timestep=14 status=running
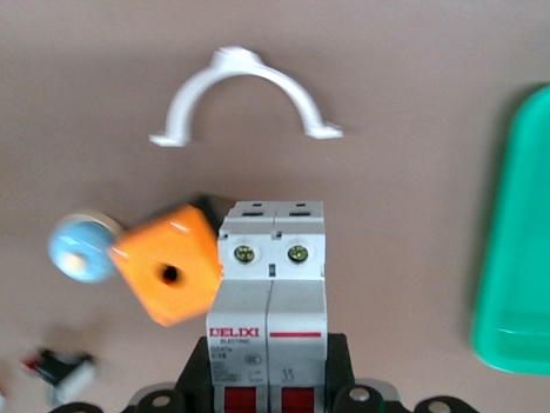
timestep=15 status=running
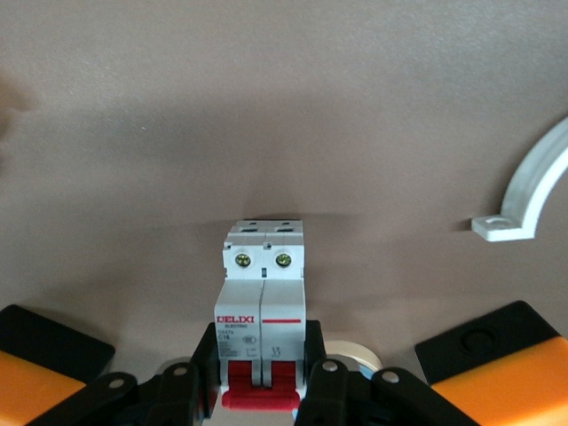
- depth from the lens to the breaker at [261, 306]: 5 in
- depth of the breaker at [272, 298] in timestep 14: 6 in
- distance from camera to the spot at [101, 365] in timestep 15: 9 in
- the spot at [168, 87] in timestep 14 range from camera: 15 in
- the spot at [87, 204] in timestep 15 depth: 8 in
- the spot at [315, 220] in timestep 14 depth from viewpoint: 6 in
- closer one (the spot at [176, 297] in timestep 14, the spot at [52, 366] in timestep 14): The spot at [176, 297] in timestep 14
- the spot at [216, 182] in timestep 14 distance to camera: 16 in
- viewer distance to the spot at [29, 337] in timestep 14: 20 in
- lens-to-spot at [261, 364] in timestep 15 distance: 5 in
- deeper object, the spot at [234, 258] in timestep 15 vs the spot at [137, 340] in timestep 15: The spot at [137, 340] in timestep 15
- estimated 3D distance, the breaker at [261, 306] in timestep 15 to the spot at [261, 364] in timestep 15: 1 in
